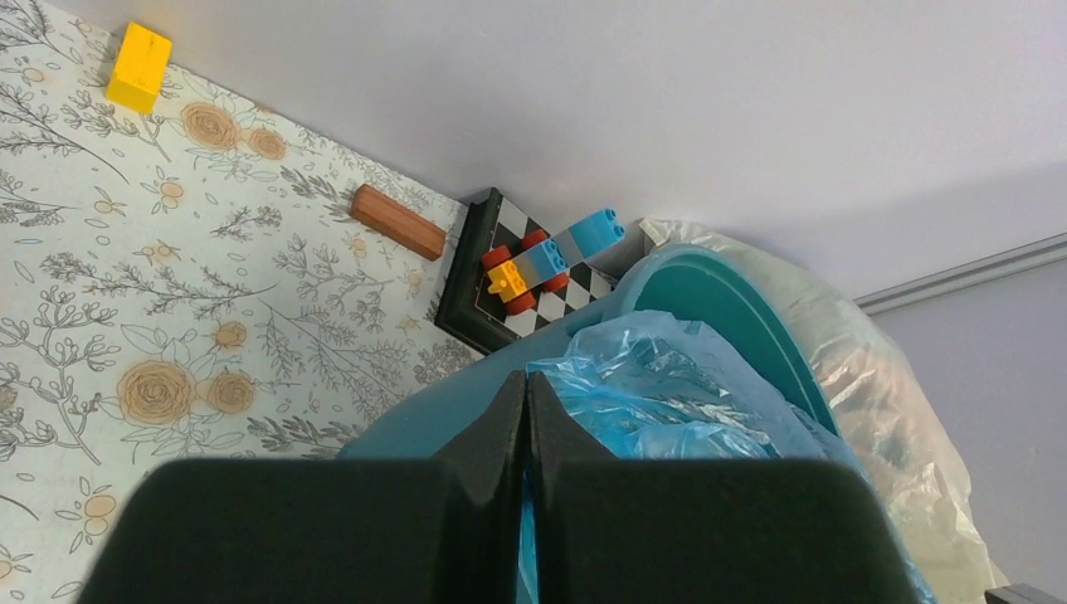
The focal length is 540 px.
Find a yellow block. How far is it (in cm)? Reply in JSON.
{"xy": [139, 66], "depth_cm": 35.3}
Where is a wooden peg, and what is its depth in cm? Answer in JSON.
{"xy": [395, 223], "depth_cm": 47.7}
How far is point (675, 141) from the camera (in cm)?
51.0
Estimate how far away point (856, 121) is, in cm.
50.1
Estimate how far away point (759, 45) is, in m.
0.415
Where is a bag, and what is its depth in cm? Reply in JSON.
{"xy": [667, 391], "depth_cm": 17.7}
